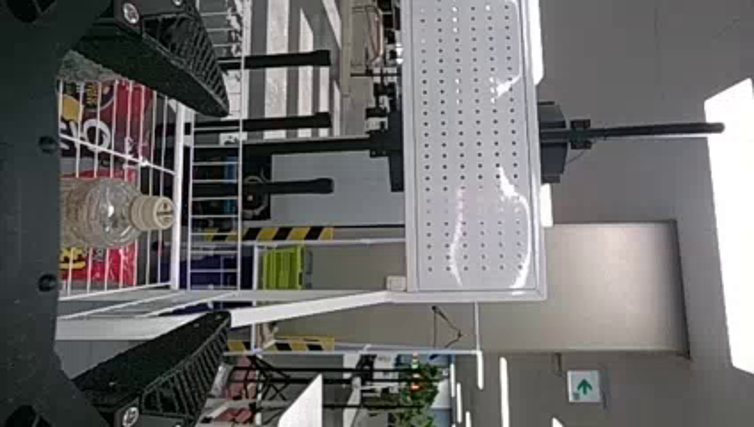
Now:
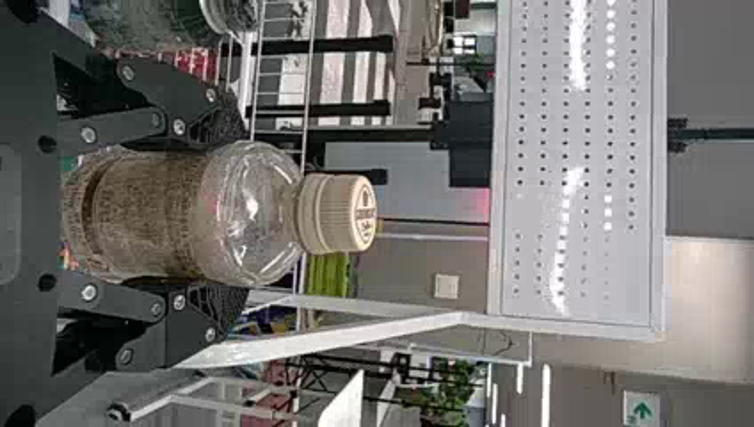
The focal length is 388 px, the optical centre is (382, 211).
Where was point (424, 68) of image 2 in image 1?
[368, 79]
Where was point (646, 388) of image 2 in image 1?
[586, 366]
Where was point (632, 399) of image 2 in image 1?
[575, 377]
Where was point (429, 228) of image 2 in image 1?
[378, 233]
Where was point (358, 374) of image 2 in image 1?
[317, 378]
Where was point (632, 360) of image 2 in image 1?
[569, 339]
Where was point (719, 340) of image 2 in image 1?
[638, 313]
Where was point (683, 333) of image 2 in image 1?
[610, 310]
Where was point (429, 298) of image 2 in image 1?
hidden
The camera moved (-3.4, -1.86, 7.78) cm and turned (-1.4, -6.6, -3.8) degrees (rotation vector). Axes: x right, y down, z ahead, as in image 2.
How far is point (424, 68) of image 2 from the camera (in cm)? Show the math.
Same point in image 1: (368, 79)
Lens distortion: small
With the camera's turn undone = (368, 79) rotated by (1.4, 6.6, 3.8) degrees = (422, 69)
Shift in x = 422 - 424 = -2 px, too small to triangulate
Depth by eye ≈ 684.1 cm
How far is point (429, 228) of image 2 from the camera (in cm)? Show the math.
Same point in image 1: (378, 233)
Lens distortion: small
With the camera's turn undone = (378, 233) rotated by (1.4, 6.6, 3.8) degrees = (422, 225)
Shift in x = 422 - 429 = -7 px, too small to triangulate
Depth by eye ≈ 211.9 cm
